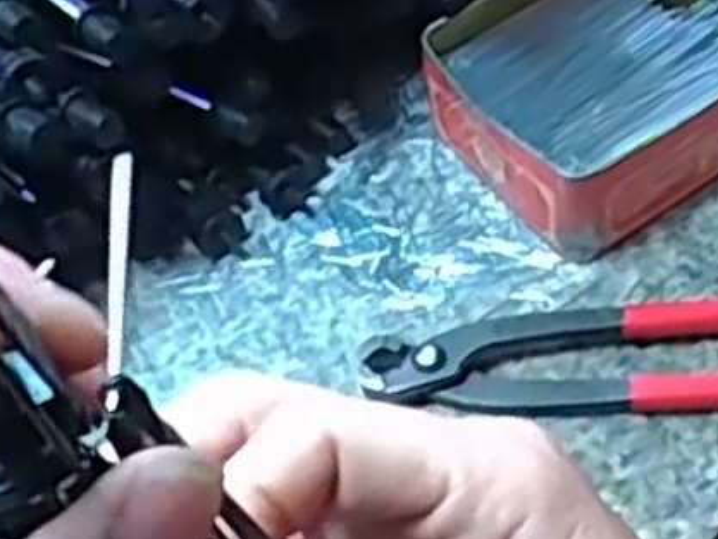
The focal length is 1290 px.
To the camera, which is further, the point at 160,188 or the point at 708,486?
the point at 160,188

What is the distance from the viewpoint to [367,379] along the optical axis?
0.448m

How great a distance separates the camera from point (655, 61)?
1.662 ft

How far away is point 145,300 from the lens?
1.633 ft

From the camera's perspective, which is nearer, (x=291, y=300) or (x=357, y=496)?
(x=357, y=496)

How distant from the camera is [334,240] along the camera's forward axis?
50.4 cm

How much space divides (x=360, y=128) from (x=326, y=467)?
34.5 centimetres

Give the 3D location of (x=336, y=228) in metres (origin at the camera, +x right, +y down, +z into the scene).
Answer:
(-0.008, -0.016, 0.507)

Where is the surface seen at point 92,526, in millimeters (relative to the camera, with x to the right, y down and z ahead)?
(-29, 28, 144)

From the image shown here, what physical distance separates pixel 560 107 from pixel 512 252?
59mm

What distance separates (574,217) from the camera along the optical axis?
0.462m

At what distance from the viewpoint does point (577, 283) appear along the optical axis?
477 millimetres

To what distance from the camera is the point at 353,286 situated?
1.603 feet

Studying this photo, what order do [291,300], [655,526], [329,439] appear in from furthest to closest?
1. [291,300]
2. [655,526]
3. [329,439]

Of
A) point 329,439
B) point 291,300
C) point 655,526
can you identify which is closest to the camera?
point 329,439

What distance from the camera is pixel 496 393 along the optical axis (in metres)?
0.447

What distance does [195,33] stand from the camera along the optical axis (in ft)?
1.508

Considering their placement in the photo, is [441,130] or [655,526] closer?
[655,526]

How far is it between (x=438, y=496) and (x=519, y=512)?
0.045 feet

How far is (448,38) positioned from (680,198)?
0.353ft

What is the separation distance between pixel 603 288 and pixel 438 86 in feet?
0.326

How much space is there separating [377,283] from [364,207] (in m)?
0.039

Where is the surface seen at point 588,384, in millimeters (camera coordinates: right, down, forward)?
(79, 40, 437)
